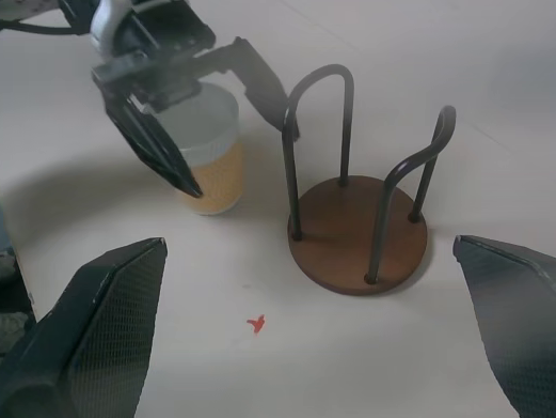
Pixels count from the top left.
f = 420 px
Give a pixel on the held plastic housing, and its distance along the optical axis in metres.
not visible
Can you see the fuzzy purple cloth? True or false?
false
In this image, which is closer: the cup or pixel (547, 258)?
pixel (547, 258)
